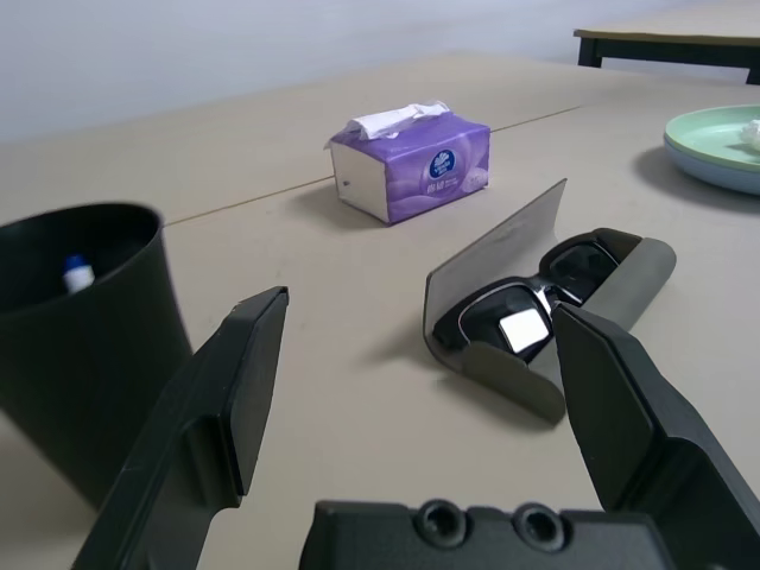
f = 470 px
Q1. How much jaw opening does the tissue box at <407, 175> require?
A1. 7.8 centimeters, roughly.

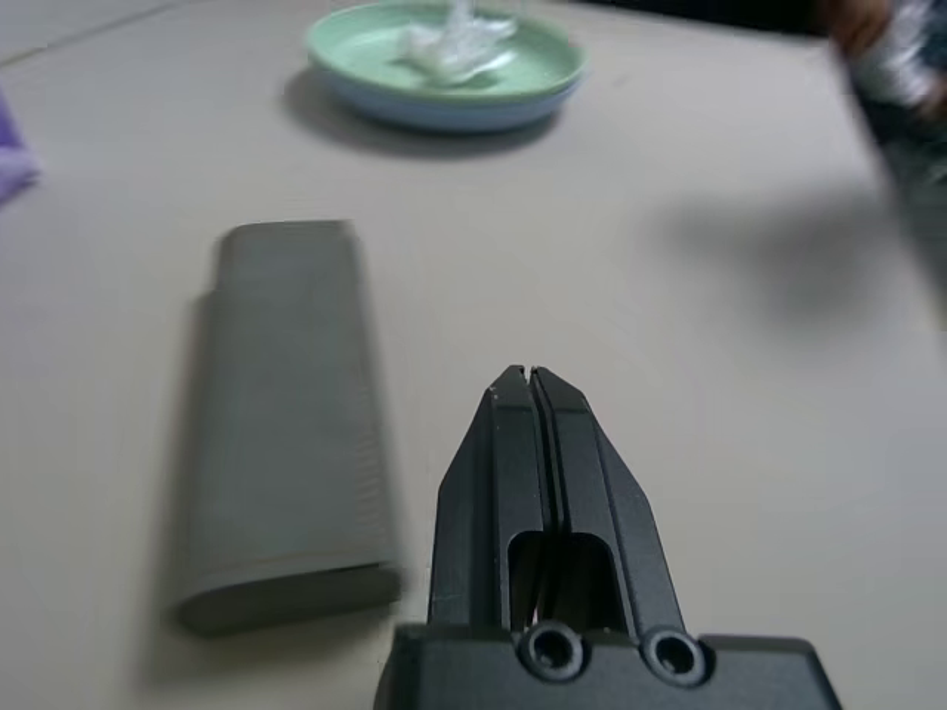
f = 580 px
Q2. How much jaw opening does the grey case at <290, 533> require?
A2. 5.4 centimeters, roughly.

